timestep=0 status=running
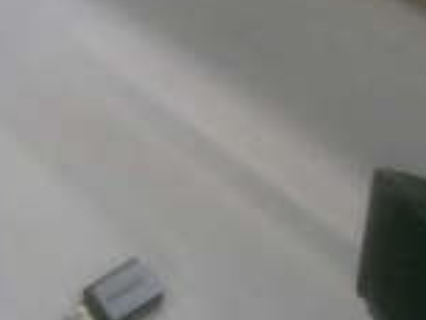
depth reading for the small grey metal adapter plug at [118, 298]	0.16 m
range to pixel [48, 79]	0.21 m
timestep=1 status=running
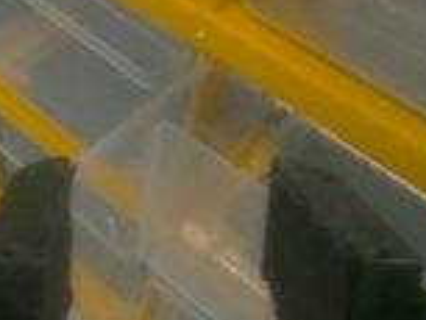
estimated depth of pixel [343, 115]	0.15 m
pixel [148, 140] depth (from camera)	0.16 m
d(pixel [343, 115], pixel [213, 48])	0.04 m
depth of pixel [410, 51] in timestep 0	0.24 m
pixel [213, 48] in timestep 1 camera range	0.16 m
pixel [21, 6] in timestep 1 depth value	0.22 m
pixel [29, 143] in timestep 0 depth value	0.20 m
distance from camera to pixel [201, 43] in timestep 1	0.16 m
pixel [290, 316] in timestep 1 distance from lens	0.10 m
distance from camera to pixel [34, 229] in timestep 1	0.08 m
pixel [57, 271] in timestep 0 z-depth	0.17 m
